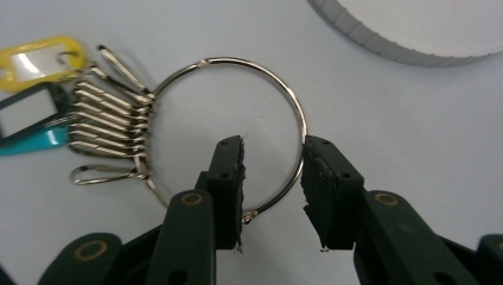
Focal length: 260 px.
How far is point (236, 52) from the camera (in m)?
0.137
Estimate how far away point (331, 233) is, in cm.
7.6
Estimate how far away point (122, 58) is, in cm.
13.5
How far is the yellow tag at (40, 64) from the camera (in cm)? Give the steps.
True size ≈ 2.0 cm
Opposite edges: (35, 42), (45, 81)
Apparent size = √((45 - 35)² + (81 - 42)²) = 40 px
Depth = focal length · true size / apparent size = 260 · 2.0 / 40 = 13.0 cm
